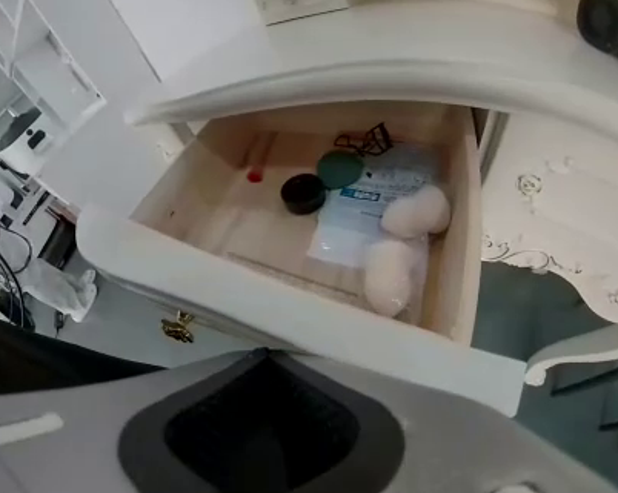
please estimate depth for point (217, 243)
Use centimetres. Tell me briefly.

The camera is 27.8 centimetres from point (217, 243).

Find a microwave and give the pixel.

There isn't a microwave in this view.

what depth is point (69, 294) at
Use centimetres. Tell me briefly.

Approximately 87.4 centimetres.

